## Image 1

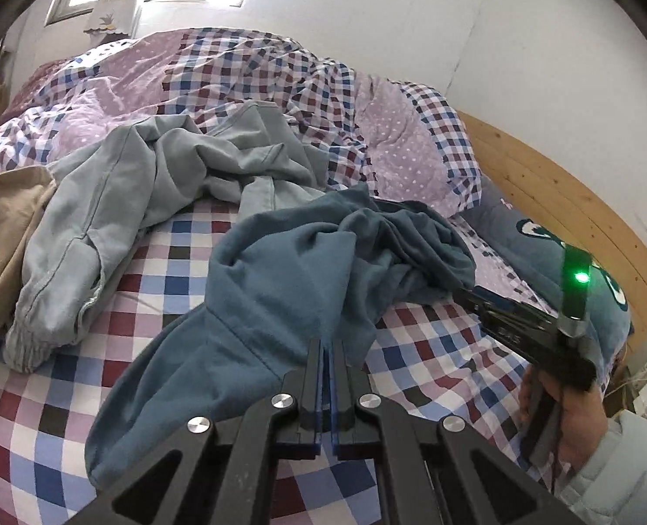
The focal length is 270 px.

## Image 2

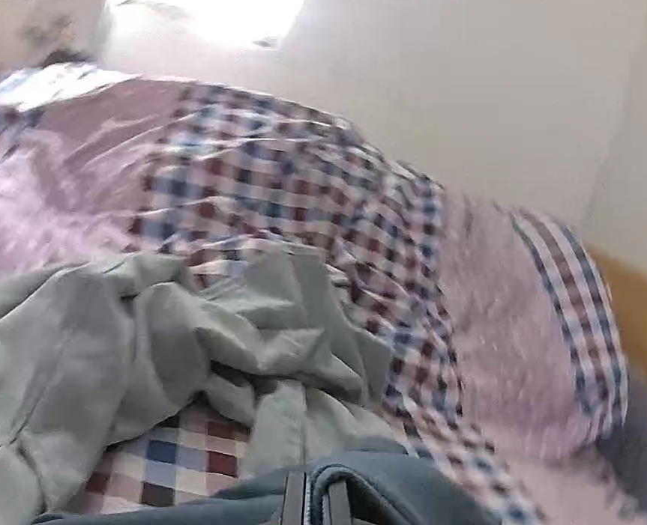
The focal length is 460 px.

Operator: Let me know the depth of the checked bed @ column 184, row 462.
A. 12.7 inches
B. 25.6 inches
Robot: A
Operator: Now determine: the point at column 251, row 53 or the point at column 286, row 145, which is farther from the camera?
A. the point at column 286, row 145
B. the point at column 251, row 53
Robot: B
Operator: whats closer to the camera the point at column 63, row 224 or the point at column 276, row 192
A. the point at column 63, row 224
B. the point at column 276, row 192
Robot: A
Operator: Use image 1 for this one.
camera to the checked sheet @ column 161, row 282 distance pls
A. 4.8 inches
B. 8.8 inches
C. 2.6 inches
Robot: B
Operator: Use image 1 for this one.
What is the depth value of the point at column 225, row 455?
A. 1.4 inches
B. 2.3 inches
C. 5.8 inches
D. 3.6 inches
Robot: B
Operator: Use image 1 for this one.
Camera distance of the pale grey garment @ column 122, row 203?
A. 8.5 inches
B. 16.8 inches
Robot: A
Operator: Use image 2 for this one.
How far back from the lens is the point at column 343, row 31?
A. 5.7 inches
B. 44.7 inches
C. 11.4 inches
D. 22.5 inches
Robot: B
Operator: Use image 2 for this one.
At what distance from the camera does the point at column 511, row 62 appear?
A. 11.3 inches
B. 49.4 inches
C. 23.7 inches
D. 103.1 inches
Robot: B
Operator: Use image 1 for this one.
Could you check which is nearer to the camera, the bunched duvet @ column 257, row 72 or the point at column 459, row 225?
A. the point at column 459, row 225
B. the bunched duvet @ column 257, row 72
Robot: B
